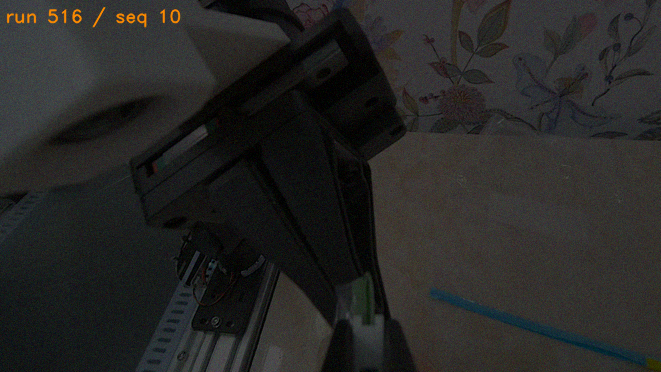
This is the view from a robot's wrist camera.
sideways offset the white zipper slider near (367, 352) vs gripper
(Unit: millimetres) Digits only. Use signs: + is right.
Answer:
-3
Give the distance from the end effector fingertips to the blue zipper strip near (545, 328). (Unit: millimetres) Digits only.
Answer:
395
